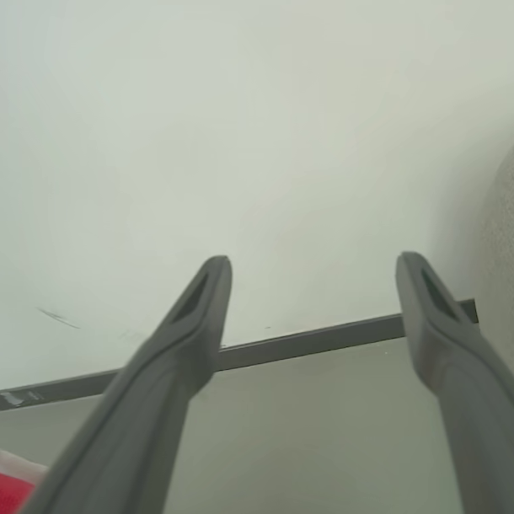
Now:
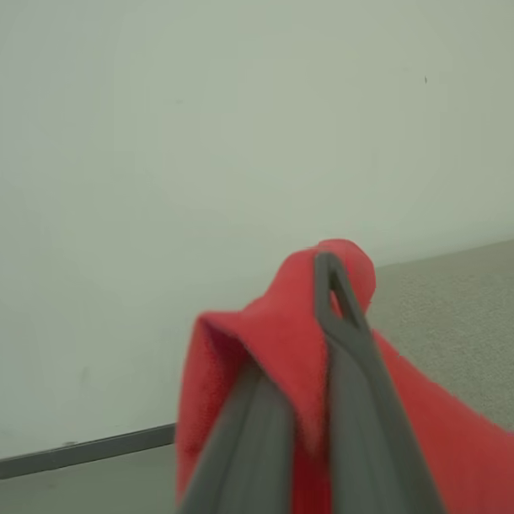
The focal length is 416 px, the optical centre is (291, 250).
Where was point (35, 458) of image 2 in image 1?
hidden
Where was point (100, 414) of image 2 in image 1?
[244, 315]
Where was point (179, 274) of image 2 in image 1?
[340, 107]
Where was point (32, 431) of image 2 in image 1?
hidden
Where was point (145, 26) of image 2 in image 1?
out of view
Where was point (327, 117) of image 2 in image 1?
out of view
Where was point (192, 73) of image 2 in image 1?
out of view
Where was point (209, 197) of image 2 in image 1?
out of view
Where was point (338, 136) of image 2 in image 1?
out of view
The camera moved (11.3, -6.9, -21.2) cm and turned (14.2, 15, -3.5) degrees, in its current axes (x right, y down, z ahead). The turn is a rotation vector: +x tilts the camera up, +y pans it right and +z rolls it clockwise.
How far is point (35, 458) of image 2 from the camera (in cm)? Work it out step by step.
Match in image 1: hidden, so can't triangulate
Depth ≈ 70.5 cm
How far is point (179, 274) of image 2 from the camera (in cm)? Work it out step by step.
Match in image 1: (340, 107)
Lens distortion: small
Corrected for the turn = (340, 107) rotated by (-14.2, -15, 3.5) degrees = (235, 215)
Shift in y = 215 - 274 = -59 px
Pixels from centre = 215 - 250 = -35 px
Depth = (focal length * move down - pixels from centre * move ahead) / shift = (416 * (-6.9) - (-35) * (-21.2)) / (-59) = (-2870.4 - 742) / (-59) = -3612.4 / (-59) = 61.2 cm
